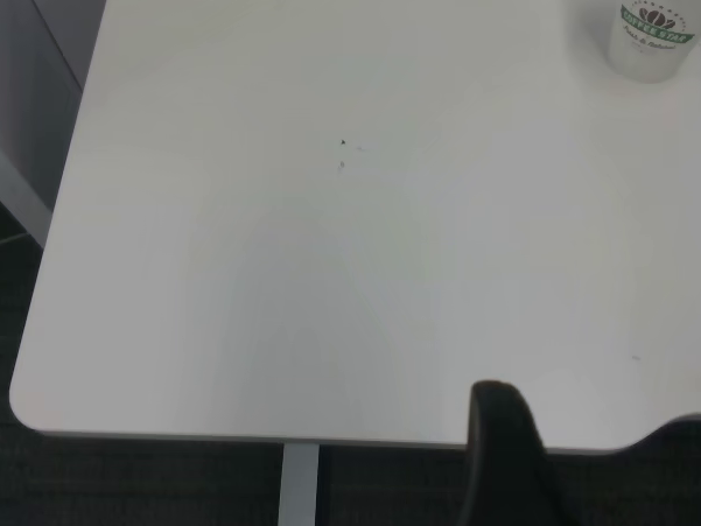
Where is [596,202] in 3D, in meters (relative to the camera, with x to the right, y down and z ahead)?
(0.181, -0.045, 0.530)

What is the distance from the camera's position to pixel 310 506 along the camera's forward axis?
4.368 ft

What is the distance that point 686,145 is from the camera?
1.809 ft

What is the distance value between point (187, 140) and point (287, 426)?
9.63 inches

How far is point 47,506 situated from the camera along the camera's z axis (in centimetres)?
138.9

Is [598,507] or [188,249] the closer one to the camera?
[188,249]

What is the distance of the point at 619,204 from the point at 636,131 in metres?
0.070

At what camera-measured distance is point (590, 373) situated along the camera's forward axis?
471mm

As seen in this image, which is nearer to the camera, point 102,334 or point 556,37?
point 102,334

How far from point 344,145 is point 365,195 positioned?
0.049 m

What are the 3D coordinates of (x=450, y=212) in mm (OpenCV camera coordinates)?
(74, -37, 529)

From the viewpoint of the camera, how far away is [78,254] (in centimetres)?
52.1

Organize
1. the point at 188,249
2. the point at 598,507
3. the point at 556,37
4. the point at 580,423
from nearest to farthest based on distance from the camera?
the point at 580,423 < the point at 188,249 < the point at 556,37 < the point at 598,507

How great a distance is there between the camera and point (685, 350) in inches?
18.76

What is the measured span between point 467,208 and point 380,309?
0.104 m

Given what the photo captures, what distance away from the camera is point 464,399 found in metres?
0.465

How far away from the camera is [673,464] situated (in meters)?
1.391

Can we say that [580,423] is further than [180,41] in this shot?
No

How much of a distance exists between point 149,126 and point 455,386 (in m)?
0.316

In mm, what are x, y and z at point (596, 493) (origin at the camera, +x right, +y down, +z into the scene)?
(469, 441, 1371)

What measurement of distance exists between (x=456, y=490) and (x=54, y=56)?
3.359 ft

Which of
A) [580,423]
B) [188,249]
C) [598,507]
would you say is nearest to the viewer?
[580,423]

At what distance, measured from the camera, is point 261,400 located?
469 mm
